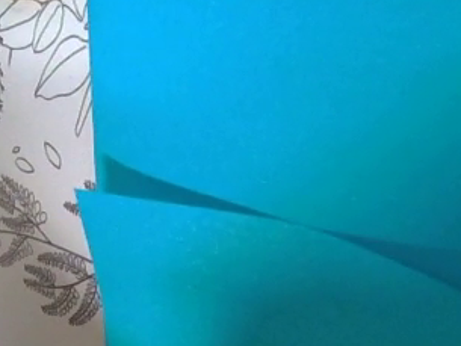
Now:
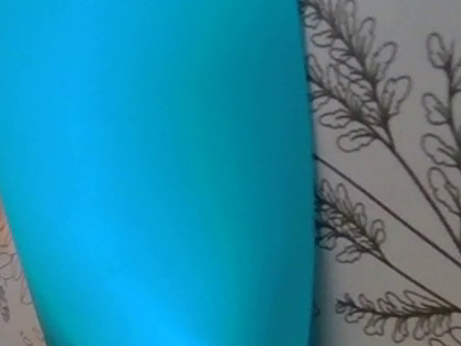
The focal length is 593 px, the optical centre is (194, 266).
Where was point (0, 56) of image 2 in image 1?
out of view
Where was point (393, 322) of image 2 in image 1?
moved
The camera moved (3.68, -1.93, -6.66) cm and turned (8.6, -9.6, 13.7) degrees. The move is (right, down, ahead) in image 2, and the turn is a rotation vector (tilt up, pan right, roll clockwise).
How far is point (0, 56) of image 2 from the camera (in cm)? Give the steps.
Same point in image 1: out of view, so can't triangulate
Estimated depth ≈ 12.8 cm
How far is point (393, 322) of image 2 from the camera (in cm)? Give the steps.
Same point in image 1: it moved, so can't triangulate
Estimated depth ≈ 7.9 cm
